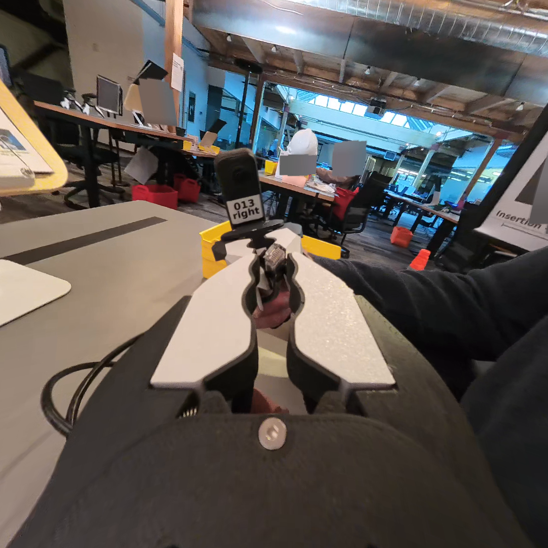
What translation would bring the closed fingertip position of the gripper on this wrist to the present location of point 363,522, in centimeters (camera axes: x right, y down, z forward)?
(1.5, 5.2, -10.5)

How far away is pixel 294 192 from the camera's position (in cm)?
180.1

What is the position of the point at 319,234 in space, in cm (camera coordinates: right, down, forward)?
(68.2, -58.9, 342.5)

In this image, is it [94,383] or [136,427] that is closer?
[136,427]

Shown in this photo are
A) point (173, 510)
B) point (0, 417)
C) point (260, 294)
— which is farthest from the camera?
point (0, 417)

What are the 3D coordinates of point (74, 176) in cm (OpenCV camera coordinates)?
(-281.4, -137.6, 323.6)

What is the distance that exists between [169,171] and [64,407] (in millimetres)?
3577

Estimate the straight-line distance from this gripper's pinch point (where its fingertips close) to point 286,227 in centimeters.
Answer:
10.5

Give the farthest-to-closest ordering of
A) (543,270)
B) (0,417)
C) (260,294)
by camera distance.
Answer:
1. (543,270)
2. (0,417)
3. (260,294)

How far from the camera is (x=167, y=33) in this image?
11.440ft

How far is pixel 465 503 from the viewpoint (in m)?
0.040

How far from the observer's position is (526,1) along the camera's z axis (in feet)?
8.344

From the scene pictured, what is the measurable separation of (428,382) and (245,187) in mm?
243

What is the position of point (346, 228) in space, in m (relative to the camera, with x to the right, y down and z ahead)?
(0.796, -0.500, 2.539)

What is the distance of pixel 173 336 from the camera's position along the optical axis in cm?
7.6

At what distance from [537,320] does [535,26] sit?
439.7 cm

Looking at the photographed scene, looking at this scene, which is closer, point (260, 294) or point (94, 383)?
point (260, 294)

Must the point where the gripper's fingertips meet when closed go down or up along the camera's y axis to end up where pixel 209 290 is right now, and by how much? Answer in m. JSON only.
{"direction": "down", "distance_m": 0.017}

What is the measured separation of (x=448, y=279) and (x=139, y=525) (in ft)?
1.321

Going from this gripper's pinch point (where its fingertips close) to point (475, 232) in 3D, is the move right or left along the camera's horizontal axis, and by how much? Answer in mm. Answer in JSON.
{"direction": "right", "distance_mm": 462}

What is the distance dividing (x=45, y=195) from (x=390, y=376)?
3552mm

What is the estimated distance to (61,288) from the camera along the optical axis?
14.66 inches

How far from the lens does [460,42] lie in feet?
9.772

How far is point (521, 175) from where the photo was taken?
459 millimetres

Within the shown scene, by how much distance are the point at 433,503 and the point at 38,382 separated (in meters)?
0.362

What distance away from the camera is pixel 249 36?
3550 mm

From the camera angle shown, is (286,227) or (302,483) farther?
(286,227)
